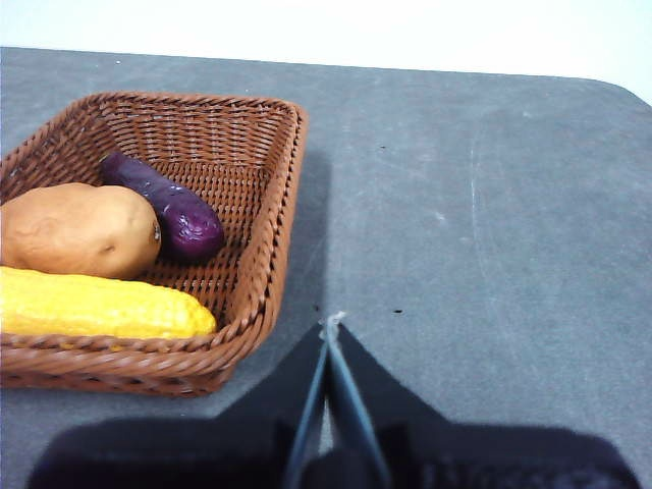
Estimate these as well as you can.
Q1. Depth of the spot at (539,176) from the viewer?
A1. 448 mm.

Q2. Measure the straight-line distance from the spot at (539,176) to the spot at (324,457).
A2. 412 mm.

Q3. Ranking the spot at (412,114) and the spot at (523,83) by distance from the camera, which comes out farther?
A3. The spot at (523,83).

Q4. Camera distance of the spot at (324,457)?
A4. 107 mm.

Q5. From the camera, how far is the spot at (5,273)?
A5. 226 mm.

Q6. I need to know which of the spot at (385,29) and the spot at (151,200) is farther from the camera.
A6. The spot at (385,29).

